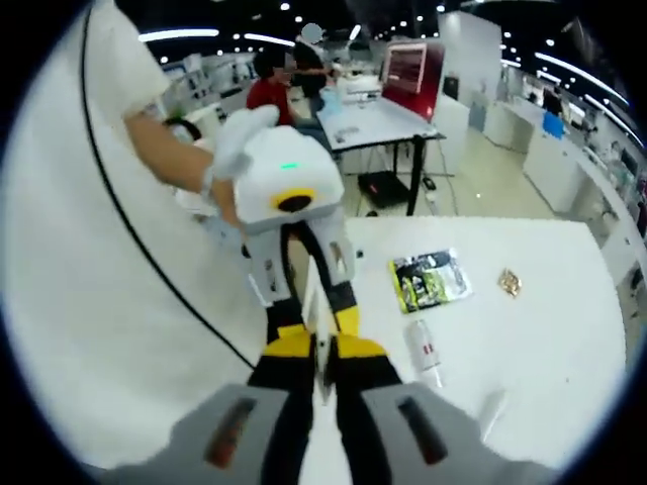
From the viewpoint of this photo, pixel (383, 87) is 0.579 meters away.
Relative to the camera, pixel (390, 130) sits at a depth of 0.436 meters.
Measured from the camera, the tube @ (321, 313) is 0.105 meters away.
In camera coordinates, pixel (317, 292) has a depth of 0.112 meters.
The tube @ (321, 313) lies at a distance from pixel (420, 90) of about 0.557 meters.
